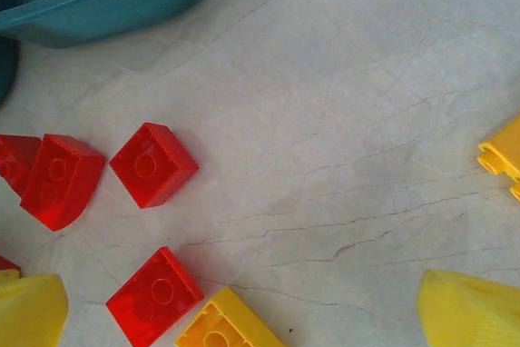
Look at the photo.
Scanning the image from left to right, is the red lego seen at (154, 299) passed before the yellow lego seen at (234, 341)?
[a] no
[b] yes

b

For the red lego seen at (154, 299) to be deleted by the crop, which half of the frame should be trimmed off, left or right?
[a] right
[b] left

b

